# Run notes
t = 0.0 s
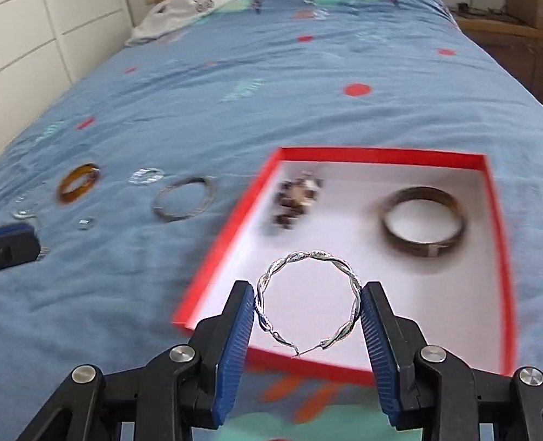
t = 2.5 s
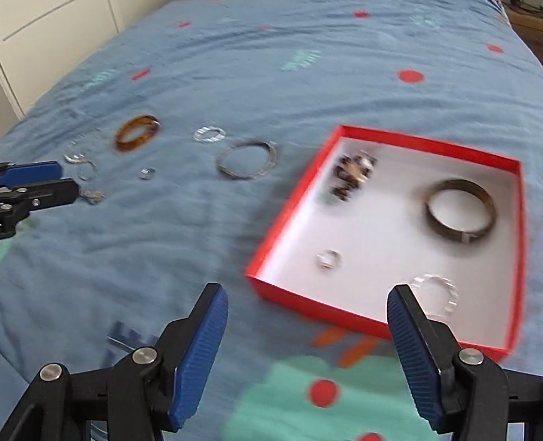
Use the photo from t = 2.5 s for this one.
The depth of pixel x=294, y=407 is 8.3 inches.
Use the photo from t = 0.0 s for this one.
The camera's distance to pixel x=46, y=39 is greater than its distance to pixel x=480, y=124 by 33.2 inches.
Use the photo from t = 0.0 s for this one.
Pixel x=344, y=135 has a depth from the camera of 15.1 inches.
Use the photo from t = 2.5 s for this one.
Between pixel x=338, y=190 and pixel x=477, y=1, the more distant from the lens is pixel x=477, y=1.
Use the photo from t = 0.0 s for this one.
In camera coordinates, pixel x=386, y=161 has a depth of 11.6 inches.
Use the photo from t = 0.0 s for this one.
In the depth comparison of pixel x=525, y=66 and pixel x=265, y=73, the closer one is pixel x=265, y=73.
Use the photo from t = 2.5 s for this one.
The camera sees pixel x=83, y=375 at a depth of 2.9 inches.
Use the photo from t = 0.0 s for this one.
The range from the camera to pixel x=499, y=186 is 10.5 inches.
